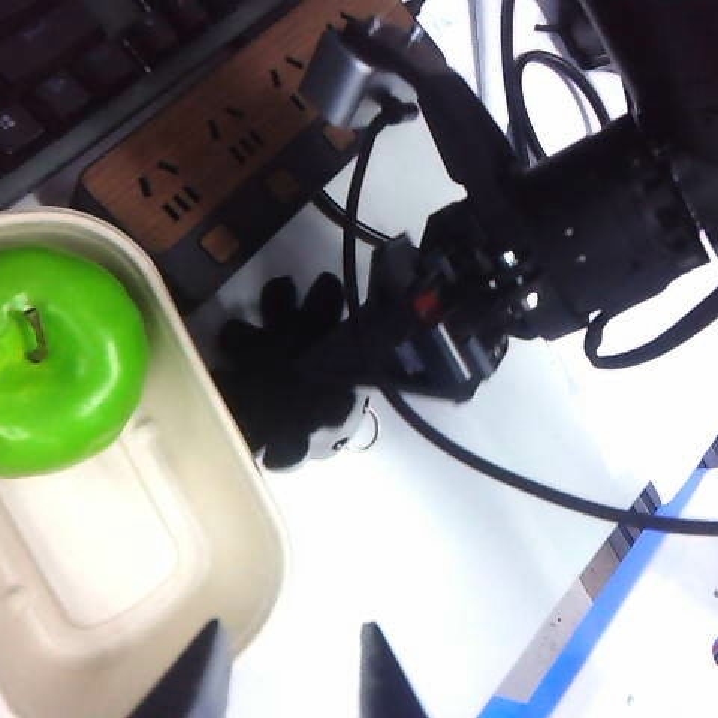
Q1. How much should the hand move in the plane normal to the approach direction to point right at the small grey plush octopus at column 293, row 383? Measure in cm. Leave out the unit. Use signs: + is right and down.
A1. (-2.1, 6.9)

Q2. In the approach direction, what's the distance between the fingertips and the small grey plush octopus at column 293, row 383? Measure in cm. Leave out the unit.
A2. 18.3

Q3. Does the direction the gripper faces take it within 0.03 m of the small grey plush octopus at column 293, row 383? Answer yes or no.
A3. no

